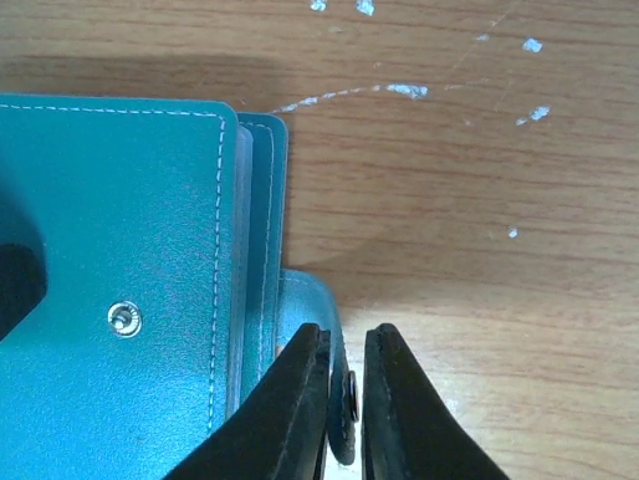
Question: In the camera image, with column numbers increasing rightward, does the metal snap stud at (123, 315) have a smaller or larger column number than the gripper?
Answer: Smaller.

Question: As the wrist camera sees it, which direction, left or right, brings the gripper toward contact with the metal snap stud?
Answer: Left.

